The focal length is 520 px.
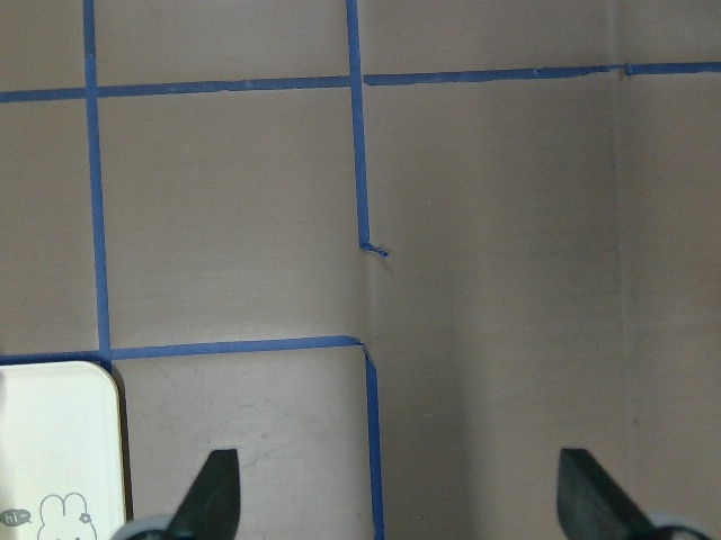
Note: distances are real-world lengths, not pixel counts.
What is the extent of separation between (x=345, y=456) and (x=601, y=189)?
0.345m

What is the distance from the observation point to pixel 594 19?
19.28 inches

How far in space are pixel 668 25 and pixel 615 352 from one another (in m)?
0.316

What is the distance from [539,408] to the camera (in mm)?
487

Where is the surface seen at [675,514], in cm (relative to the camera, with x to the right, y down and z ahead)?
(29.5, 23.4, 49.2)

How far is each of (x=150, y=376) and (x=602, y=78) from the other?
503 millimetres

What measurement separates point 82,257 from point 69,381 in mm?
114

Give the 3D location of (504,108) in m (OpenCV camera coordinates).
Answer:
(0.130, -0.150, 0.486)

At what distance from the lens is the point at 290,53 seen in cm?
47.9

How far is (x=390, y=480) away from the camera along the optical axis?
18.96 inches

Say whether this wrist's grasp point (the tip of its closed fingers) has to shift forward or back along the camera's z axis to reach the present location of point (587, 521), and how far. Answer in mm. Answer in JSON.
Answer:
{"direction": "back", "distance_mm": 34}

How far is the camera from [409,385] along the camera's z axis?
18.99 inches

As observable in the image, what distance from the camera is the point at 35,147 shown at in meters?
0.471

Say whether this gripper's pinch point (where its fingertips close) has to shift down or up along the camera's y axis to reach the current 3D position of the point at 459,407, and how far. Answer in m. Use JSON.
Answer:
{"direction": "down", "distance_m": 0.070}

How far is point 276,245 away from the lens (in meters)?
0.478

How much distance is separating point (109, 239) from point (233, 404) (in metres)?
0.188

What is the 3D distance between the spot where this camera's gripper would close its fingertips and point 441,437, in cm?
34.2

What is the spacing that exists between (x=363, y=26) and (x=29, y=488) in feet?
1.709

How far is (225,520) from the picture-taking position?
5.17 inches

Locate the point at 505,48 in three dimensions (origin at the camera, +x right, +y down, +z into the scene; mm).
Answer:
(131, -207, 487)

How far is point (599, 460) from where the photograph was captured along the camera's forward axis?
489 mm

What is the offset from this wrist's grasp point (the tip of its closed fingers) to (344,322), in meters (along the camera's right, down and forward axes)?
(-0.031, -0.010, 0.320)
